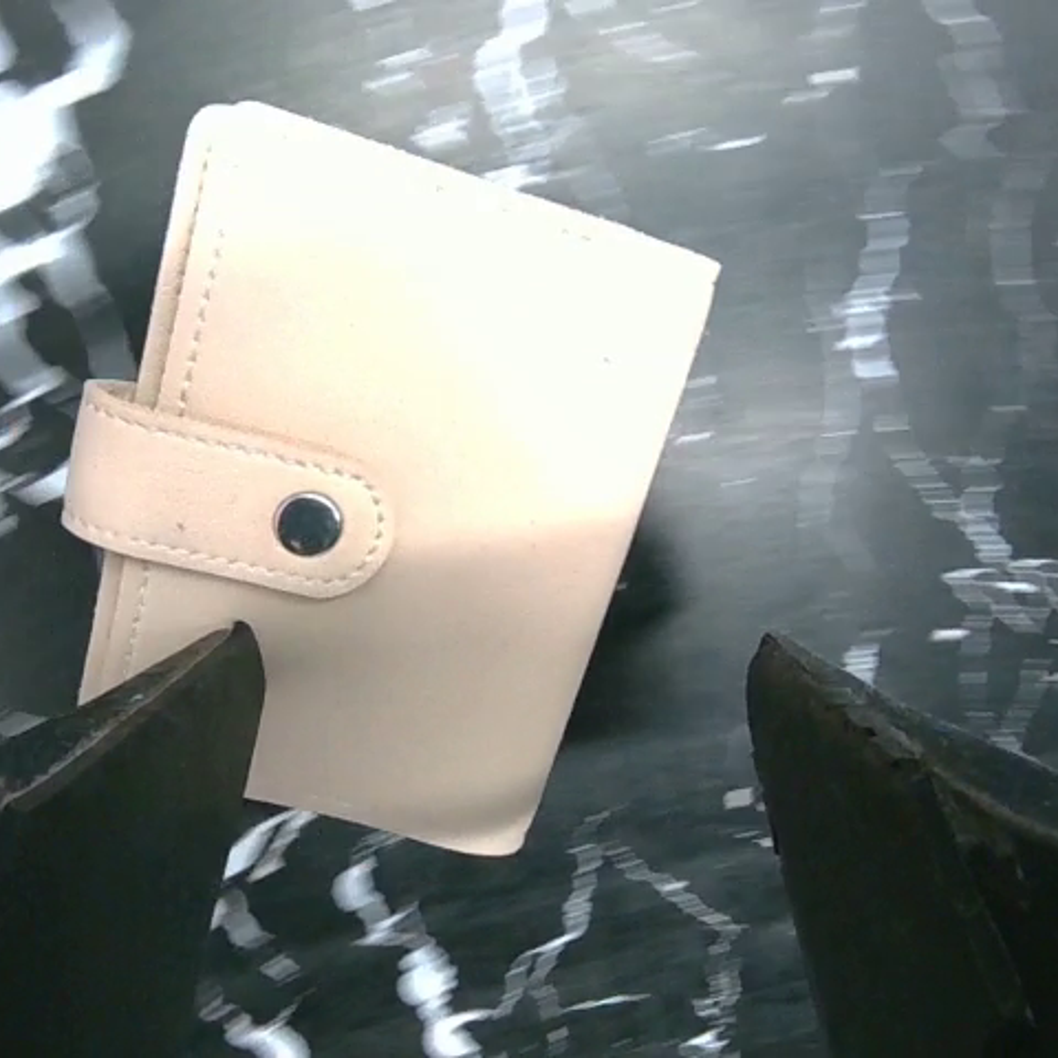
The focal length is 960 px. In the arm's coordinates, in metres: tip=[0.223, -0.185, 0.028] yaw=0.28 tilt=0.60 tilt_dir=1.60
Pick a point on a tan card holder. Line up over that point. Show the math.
Tan card holder: pixel (362, 472)
Going straight down, the gripper lands at: (496, 651)
Error right in the picture ≈ -0.019 m
Error up in the picture ≈ 0.031 m
Picture right, in the arm's axes = (cos(yaw), sin(yaw)) = (cos(0.28), sin(0.28)) = (0.961, 0.276)
Picture up, in the arm's axes = (-sin(yaw), cos(yaw)) = (-0.276, 0.961)
Move = error right * picture right + error up * picture up = -0.019 * (0.961, 0.276) + 0.031 * (-0.276, 0.961) = (-0.027, 0.025) m
New position = tip + move = (0.223, -0.185) + (-0.027, 0.025) = (0.196, -0.160) m
Length of the move = sqrt((-0.027)^2 + 0.025^2) = 0.037 m
Lined up to begin with (within 0.02 m)? 0.037 >= 0.02, so no
